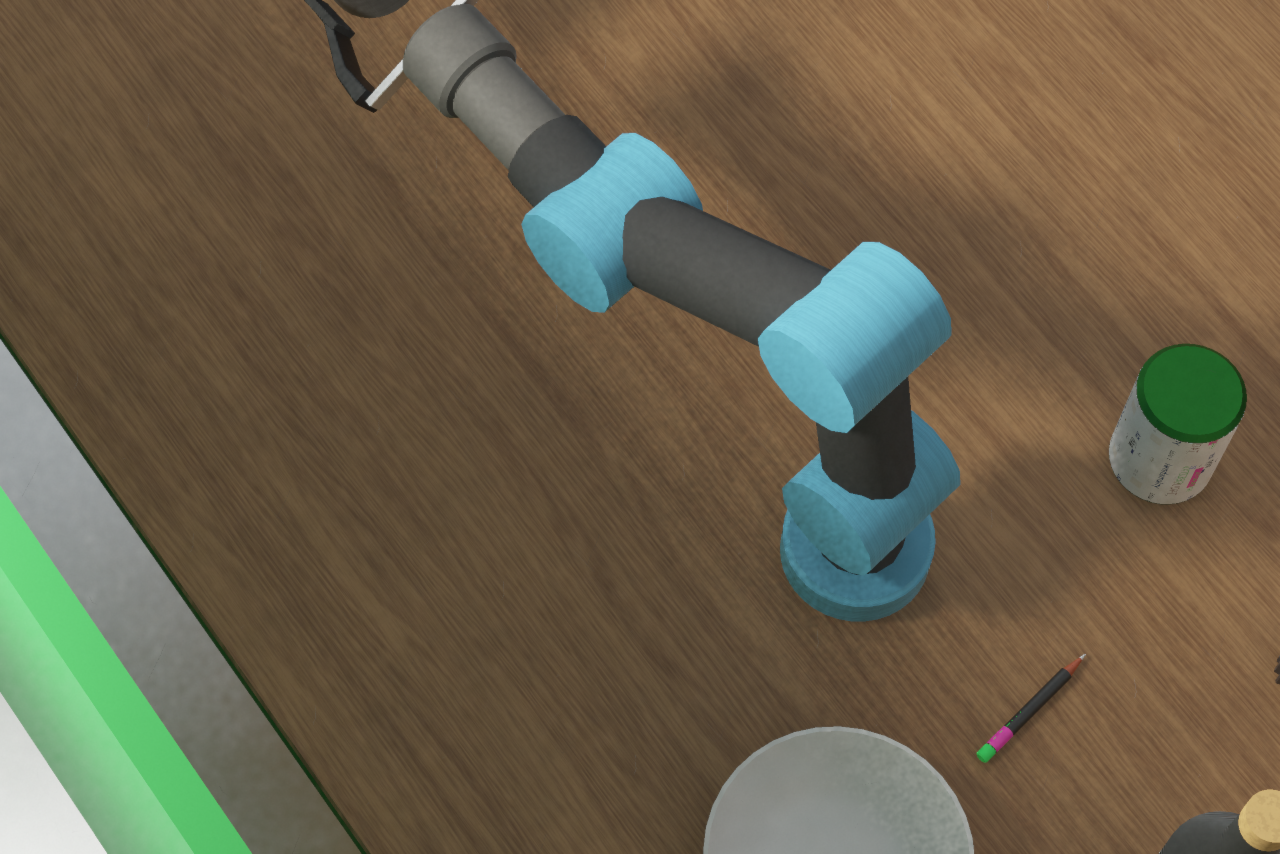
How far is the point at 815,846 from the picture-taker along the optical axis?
175.0cm

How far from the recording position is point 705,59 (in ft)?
6.606

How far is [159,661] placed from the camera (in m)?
2.508

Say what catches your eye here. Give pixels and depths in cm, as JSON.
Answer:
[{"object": "pen", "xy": [1028, 711], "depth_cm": 178.8}]

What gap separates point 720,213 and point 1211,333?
1.200 feet

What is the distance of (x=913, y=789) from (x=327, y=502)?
0.450 m

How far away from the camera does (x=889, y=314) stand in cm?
157.0

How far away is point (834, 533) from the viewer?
5.650 feet

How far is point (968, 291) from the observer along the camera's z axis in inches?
76.13

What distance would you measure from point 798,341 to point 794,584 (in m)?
0.304

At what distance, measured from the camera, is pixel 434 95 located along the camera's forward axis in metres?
1.735

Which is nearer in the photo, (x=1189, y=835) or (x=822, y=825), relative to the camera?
(x=1189, y=835)

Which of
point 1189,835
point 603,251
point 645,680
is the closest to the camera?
point 1189,835

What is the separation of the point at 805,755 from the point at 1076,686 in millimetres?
200

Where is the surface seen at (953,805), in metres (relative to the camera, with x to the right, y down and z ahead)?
(0.202, 0.244, 1.720)

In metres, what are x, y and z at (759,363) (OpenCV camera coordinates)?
(0.085, -0.045, 1.905)

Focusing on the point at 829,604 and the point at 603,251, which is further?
the point at 829,604

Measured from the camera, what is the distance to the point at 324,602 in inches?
71.62
